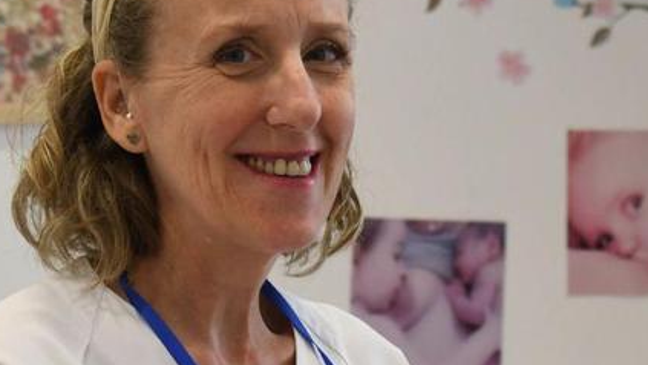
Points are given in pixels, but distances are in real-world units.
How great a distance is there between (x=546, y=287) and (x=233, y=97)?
1.48m

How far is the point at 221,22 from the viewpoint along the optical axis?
4.37 ft

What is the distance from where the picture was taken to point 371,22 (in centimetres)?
268

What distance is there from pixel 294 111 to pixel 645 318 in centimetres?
157

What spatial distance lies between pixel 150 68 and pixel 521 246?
1.45 meters

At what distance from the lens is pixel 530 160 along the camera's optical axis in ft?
8.82

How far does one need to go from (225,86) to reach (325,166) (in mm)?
136

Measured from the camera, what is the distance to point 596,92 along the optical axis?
2.70 meters

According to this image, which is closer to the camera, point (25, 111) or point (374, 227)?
point (25, 111)

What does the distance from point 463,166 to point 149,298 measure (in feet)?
4.43

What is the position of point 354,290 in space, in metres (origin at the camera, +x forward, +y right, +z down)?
(2.68, 0.06, 0.20)

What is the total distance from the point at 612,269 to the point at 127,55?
60.7 inches

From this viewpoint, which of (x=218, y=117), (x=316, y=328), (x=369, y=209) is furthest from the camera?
(x=369, y=209)

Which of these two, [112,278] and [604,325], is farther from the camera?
[604,325]

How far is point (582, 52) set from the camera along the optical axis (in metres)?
2.70

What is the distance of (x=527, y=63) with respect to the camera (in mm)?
2693

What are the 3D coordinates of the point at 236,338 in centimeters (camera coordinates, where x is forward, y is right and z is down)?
(147, -9, 16)

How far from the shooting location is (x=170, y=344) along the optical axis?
1355 millimetres

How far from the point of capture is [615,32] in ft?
8.87

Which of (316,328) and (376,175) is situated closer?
(316,328)

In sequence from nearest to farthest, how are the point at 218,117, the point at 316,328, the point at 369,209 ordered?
the point at 218,117, the point at 316,328, the point at 369,209

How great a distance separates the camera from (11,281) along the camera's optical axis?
2.65 m

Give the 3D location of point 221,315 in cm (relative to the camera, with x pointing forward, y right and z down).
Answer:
(145, -10, 13)
